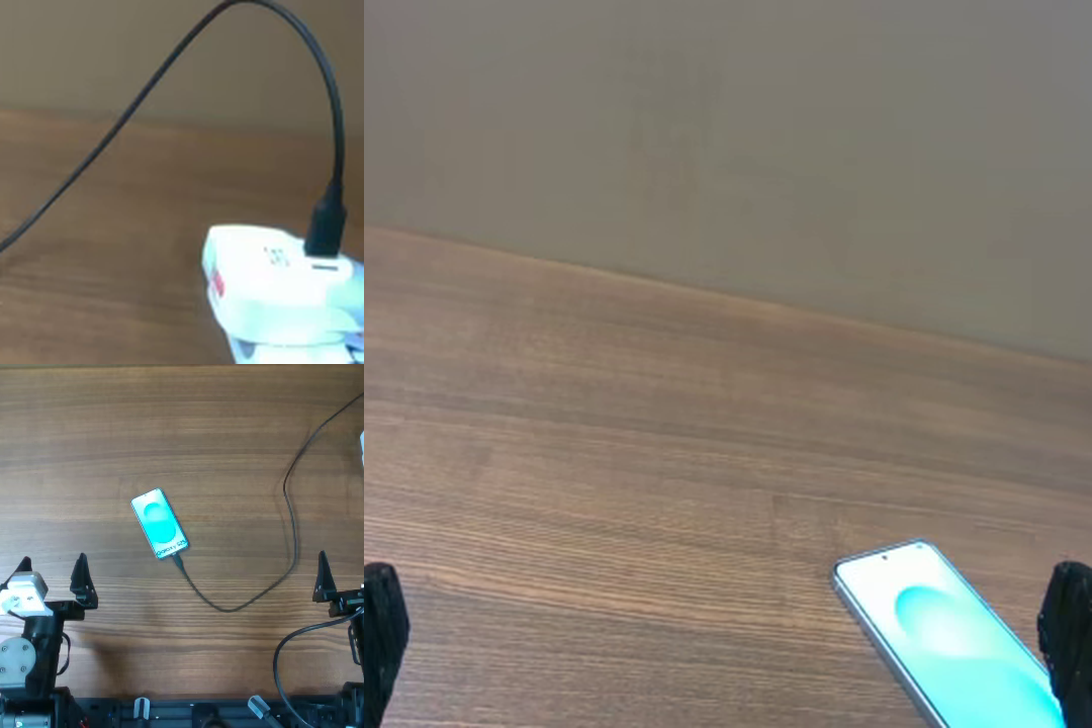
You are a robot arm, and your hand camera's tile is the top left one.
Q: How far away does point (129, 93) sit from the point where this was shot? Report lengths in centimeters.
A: 62.6cm
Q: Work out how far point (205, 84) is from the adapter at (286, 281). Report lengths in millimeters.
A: 287mm
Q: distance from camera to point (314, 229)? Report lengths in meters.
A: 0.389m
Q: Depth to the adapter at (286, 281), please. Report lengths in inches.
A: 14.6in
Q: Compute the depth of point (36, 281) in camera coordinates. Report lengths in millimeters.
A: 423mm
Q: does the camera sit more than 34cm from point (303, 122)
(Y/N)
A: Y
